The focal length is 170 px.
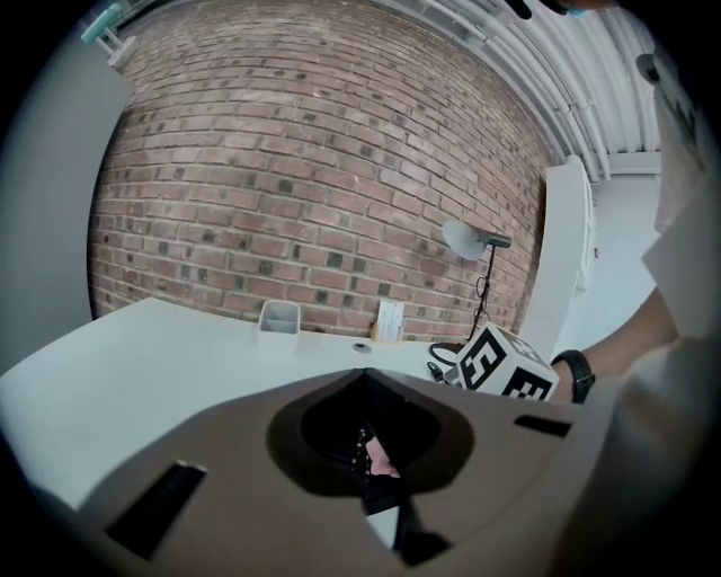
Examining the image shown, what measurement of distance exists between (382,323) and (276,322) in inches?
12.98

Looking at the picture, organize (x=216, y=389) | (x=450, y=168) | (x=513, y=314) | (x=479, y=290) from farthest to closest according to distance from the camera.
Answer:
(x=513, y=314)
(x=479, y=290)
(x=450, y=168)
(x=216, y=389)

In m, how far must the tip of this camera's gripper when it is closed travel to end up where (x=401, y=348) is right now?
0.477

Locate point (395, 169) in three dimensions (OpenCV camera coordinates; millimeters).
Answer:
(111, -381, 487)

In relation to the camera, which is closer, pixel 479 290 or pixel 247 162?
pixel 247 162

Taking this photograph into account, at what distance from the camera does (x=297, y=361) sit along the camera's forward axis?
352 mm

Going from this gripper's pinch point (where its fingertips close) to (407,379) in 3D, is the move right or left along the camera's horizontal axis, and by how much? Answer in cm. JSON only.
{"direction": "right", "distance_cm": 1.8}

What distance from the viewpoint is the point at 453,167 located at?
1.765ft

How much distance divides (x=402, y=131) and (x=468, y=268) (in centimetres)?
59.2

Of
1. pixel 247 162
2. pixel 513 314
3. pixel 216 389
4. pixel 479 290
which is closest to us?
pixel 216 389

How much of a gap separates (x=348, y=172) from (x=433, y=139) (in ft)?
1.234

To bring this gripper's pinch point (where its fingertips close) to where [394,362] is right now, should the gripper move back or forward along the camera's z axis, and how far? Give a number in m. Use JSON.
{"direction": "forward", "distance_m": 0.338}

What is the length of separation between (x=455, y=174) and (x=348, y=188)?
1.451ft

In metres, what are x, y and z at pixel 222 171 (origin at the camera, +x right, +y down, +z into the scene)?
(-0.401, -0.329, 0.350)

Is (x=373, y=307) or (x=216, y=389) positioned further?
(x=373, y=307)

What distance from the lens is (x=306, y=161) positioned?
41.3 centimetres

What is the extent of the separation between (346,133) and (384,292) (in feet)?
1.740

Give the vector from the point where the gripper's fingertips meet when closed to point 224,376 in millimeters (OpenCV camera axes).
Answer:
(-252, 109, 122)

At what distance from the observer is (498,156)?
1.935 ft

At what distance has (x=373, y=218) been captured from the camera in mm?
504

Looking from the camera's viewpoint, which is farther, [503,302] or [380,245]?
[503,302]

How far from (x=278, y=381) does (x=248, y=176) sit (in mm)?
527

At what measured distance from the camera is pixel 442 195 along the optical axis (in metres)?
0.551

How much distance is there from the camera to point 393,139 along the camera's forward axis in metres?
0.459

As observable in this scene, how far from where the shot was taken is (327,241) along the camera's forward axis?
0.483 m

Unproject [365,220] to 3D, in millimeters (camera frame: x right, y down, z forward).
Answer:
(11, -201, 499)

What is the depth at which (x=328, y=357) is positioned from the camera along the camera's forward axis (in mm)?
398
